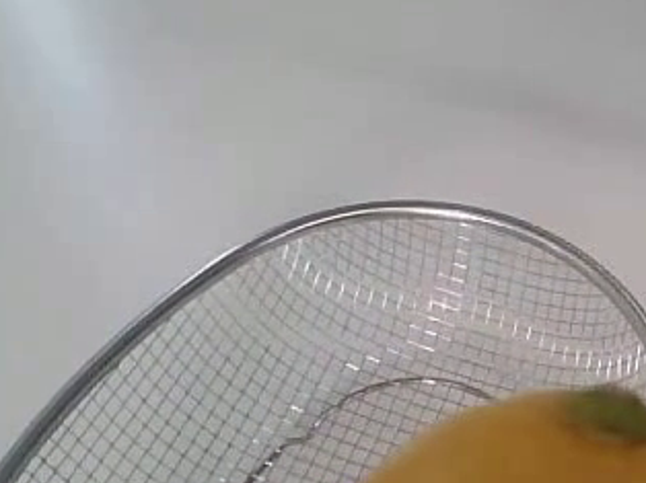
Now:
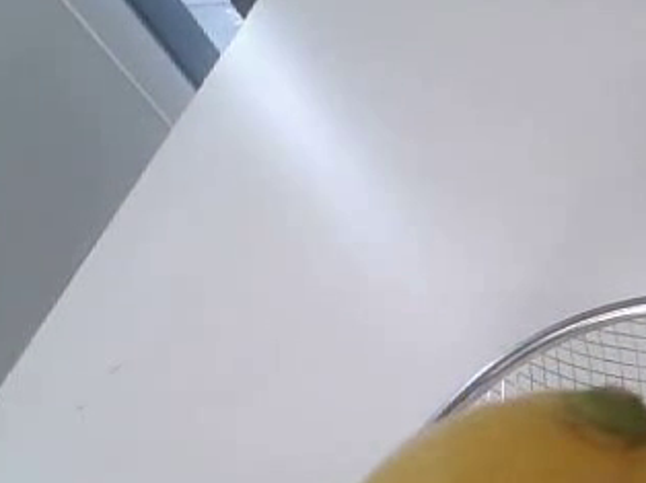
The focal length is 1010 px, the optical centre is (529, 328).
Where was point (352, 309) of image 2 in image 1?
[118, 160]
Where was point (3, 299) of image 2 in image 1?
out of view
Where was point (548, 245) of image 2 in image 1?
[329, 148]
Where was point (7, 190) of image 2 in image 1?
out of view
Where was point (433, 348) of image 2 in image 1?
[199, 214]
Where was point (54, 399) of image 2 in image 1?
out of view
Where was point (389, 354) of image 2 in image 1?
[153, 210]
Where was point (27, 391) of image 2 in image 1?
out of view
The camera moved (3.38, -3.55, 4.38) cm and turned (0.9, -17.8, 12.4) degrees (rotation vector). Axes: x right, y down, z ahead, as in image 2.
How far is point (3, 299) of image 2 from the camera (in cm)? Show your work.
Match in image 1: out of view, so can't triangulate
Estimated depth ≈ 90.2 cm
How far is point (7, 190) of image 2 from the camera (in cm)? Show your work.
Match in image 1: out of view, so can't triangulate
Estimated depth ≈ 89.5 cm
